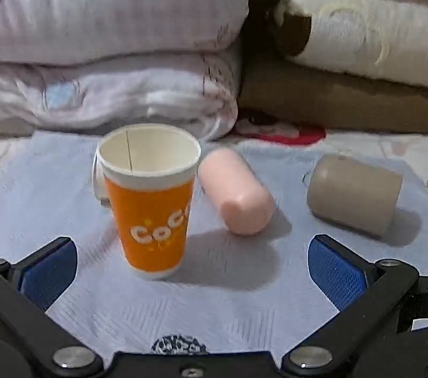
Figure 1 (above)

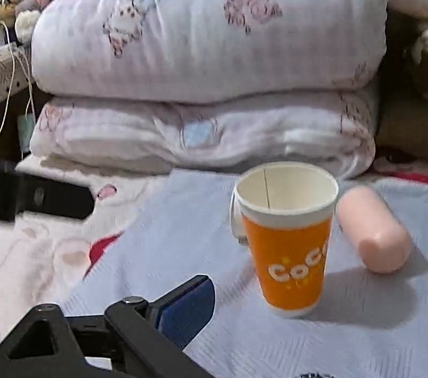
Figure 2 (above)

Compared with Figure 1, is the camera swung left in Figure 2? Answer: yes
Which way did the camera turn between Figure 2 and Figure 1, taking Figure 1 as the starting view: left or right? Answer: left
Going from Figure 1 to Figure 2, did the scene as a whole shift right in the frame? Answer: yes
